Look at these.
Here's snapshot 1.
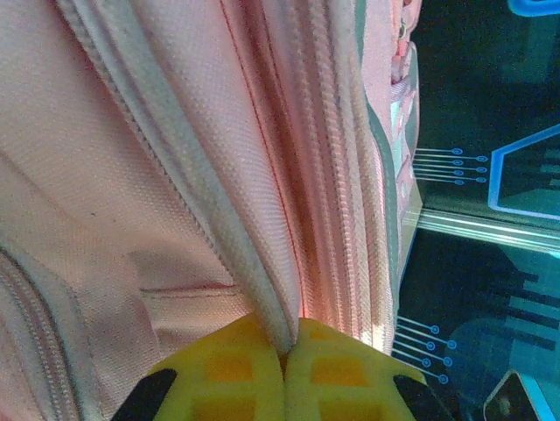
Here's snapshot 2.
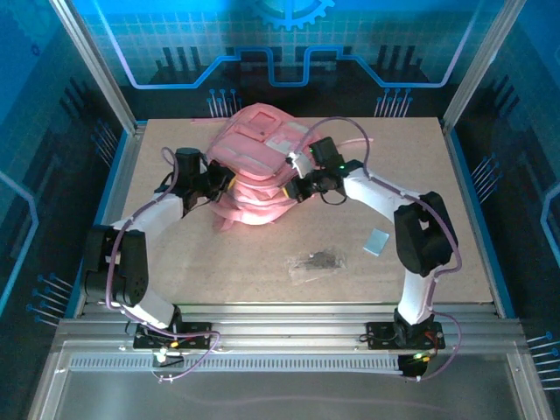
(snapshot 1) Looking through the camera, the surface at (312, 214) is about 7.6 centimetres away.
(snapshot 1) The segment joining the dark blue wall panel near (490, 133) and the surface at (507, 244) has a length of 35.6 centimetres.
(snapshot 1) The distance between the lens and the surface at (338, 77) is 6.0 centimetres.
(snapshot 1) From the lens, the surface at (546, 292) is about 69.7 centimetres away.
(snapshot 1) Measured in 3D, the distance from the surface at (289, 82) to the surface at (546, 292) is 86.2 centimetres.
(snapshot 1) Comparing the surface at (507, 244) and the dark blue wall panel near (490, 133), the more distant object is the surface at (507, 244).
